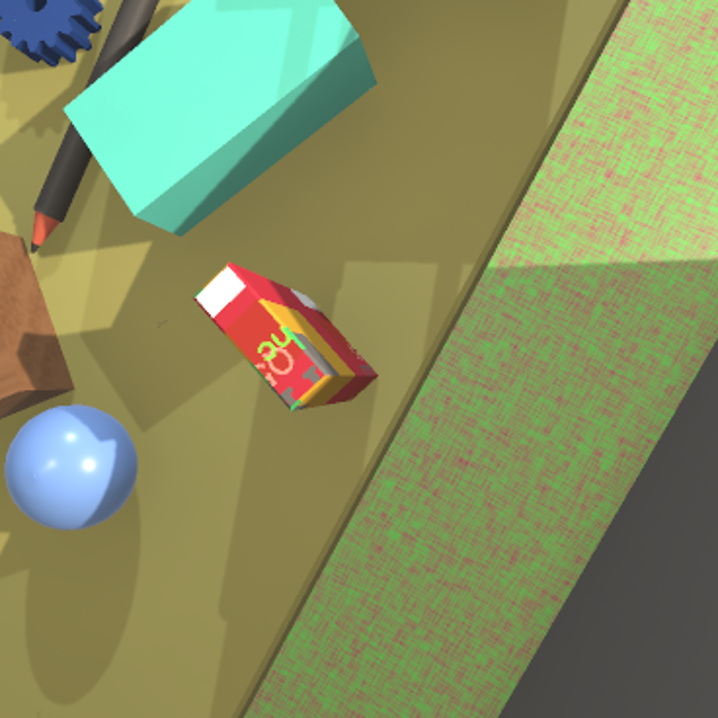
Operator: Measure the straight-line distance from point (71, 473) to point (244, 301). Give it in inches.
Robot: 4
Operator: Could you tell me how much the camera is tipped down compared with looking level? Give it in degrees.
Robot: 80
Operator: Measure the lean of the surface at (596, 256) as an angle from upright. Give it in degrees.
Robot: 90
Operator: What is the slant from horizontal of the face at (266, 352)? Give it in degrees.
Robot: 0
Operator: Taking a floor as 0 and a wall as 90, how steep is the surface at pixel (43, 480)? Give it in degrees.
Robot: 8
